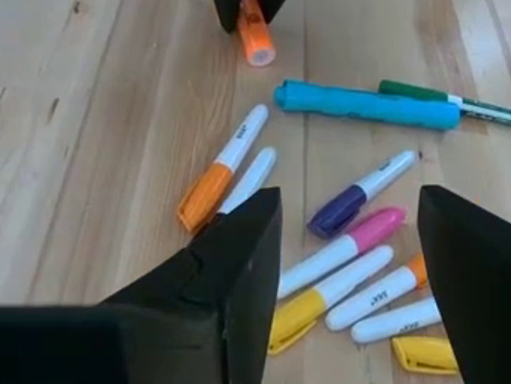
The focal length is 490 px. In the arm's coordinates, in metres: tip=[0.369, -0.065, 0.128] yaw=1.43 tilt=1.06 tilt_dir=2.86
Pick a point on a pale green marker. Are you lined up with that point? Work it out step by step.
Pale green marker: pixel (481, 111)
Going straight down, the gripper lands at: (260, 364)
Offset right in the image ≈ 0.143 m
Offset up in the image ≈ 0.167 m
Image right, in the arm's axes = (cos(yaw), sin(yaw)) = (cos(1.43), sin(1.43)) = (0.140, 0.990)
Image up, in the arm's axes = (-sin(yaw), cos(yaw)) = (-0.990, 0.140)
Move = offset right × image right + offset up × image up = 0.143 × (0.140, 0.990) + 0.167 × (-0.990, 0.140) = (-0.145, 0.165) m
Target = tip + move = (0.369, -0.065) + (-0.145, 0.165) = (0.224, 0.100) m
Distance to move = √((-0.145)² + 0.165²) = 0.220 m
Lined up (within 0.02 m)? 0.220 ≥ 0.02, so no
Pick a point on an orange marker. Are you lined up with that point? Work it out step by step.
Orange marker: pixel (195, 210)
Going straight down, the gripper lands at: (260, 364)
Offset right in the image ≈ -0.038 m
Offset up in the image ≈ 0.063 m
Image right, in the arm's axes = (cos(yaw), sin(yaw)) = (cos(1.43), sin(1.43)) = (0.140, 0.990)
Image up, in the arm's axes = (-sin(yaw), cos(yaw)) = (-0.990, 0.140)
Move = offset right × image right + offset up × image up = -0.038 × (0.140, 0.990) + 0.063 × (-0.990, 0.140) = (-0.068, -0.029) m
Target = tip + move = (0.369, -0.065) + (-0.068, -0.029) = (0.301, -0.094) m
Distance to move = √((-0.068)² + (-0.029)²) = 0.074 m
Lined up (within 0.02 m)? 0.074 ≥ 0.02, so no
